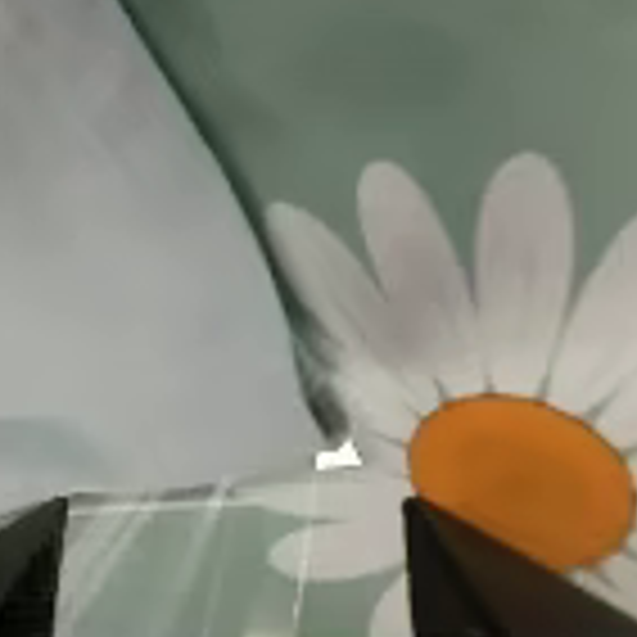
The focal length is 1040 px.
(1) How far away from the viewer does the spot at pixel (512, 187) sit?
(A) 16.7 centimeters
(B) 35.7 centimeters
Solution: A
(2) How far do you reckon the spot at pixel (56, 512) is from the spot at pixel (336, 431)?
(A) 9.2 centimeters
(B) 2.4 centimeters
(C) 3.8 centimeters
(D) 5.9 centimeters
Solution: D
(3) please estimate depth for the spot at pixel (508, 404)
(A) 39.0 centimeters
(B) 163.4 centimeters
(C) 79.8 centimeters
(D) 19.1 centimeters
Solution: D
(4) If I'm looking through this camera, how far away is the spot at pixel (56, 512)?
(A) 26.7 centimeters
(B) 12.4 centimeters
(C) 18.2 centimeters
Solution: C
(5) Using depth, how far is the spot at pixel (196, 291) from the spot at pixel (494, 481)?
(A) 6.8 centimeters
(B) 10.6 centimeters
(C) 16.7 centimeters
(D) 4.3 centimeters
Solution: A
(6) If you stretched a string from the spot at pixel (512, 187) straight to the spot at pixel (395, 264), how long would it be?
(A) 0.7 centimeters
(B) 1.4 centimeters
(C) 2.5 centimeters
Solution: C
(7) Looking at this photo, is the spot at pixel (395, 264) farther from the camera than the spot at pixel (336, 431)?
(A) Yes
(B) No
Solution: B
